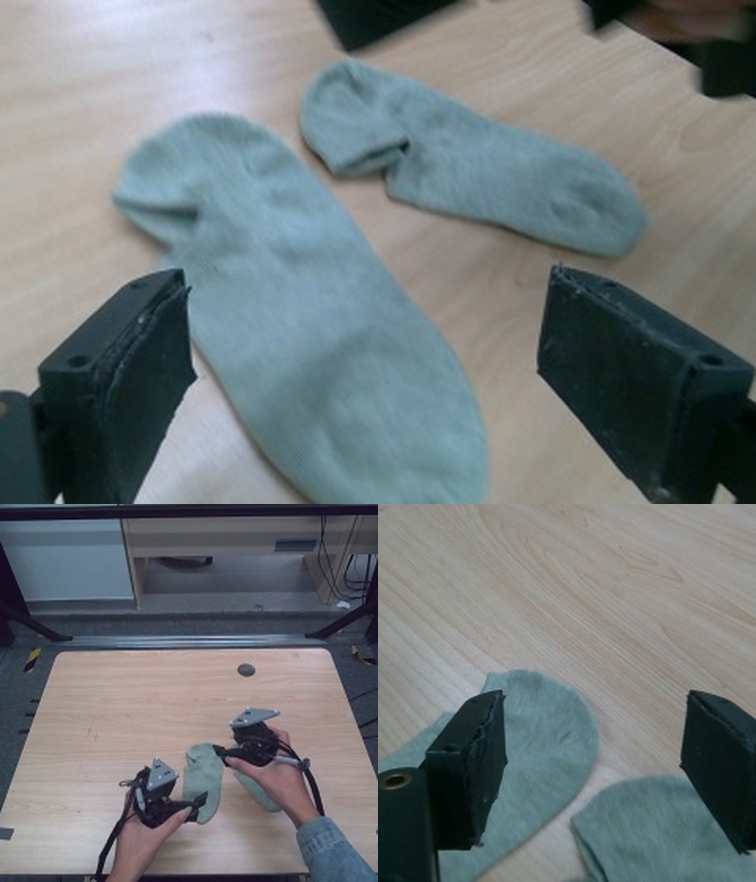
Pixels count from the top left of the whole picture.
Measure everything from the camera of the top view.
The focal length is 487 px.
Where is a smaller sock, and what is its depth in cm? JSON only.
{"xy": [491, 187], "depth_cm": 23.8}
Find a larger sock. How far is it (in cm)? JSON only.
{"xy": [312, 359], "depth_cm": 17.1}
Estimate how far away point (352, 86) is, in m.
0.263
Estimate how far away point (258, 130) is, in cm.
21.8
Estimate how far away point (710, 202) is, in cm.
26.2
